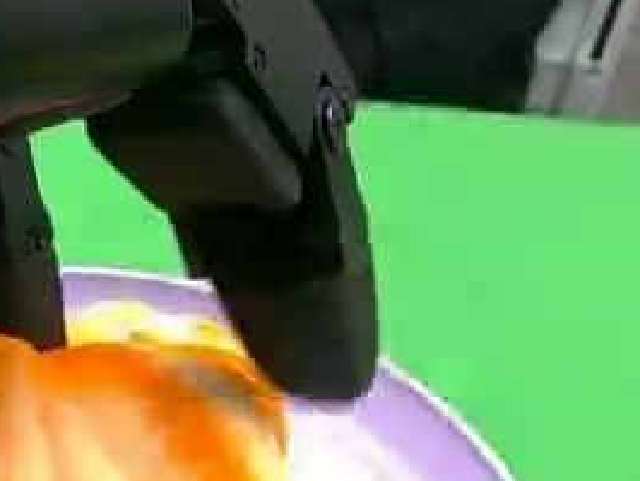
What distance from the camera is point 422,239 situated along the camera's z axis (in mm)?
387

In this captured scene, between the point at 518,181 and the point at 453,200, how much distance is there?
2.00 inches

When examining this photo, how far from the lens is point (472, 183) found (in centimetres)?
45.1

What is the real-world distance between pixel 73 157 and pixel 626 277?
0.758 ft

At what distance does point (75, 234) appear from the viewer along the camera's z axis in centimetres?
34.0

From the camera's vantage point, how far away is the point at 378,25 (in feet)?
2.661

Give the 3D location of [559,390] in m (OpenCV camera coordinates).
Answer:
(0.075, 0.048, 0.306)

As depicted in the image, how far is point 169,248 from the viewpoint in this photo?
0.344 metres

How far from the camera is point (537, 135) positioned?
0.531 metres

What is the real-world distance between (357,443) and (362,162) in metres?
0.231

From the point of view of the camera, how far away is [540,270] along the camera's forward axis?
381 mm

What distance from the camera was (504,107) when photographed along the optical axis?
2.853 ft

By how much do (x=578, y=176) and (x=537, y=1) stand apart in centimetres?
38.9

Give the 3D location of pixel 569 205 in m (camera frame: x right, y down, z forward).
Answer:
(0.111, -0.015, 0.447)

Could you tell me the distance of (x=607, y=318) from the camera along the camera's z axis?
0.355 meters

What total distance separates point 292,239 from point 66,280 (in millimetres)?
135

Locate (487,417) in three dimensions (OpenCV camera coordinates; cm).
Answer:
(4.9, 5.3, 28.5)

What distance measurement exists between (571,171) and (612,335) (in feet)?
0.524
